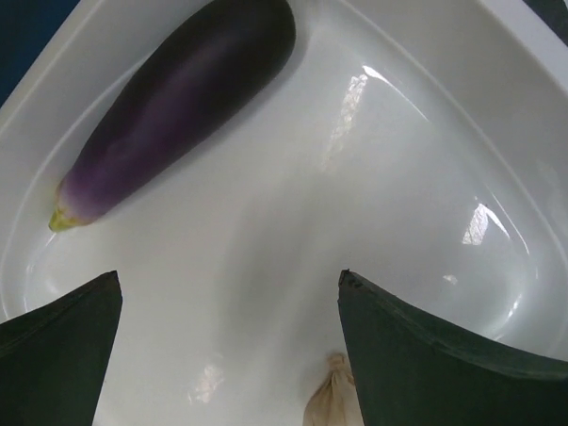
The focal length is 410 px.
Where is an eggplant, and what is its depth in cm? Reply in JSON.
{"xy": [174, 105], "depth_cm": 20.7}
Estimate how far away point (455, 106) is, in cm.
19.6
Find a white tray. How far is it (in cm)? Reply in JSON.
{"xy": [494, 85], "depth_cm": 16.1}
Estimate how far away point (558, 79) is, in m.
0.13
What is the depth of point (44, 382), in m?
0.09
